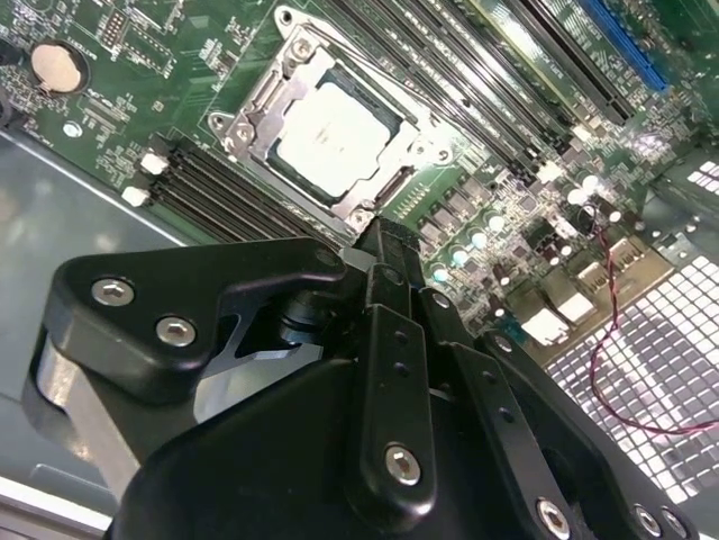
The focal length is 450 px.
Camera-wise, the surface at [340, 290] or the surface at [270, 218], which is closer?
surface at [340, 290]
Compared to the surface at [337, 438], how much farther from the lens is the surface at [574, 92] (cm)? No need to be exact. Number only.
13
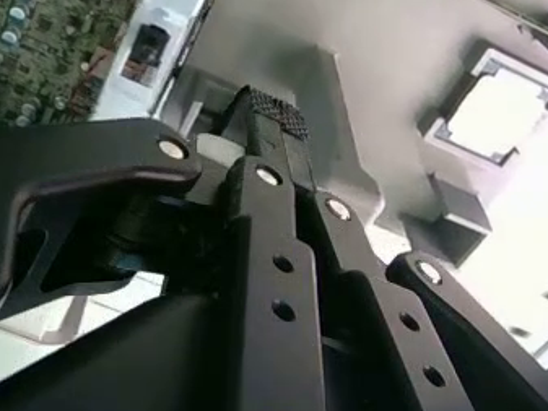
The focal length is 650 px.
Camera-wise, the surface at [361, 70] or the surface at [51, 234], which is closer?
surface at [51, 234]
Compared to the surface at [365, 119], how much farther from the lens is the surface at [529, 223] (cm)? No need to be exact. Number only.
6
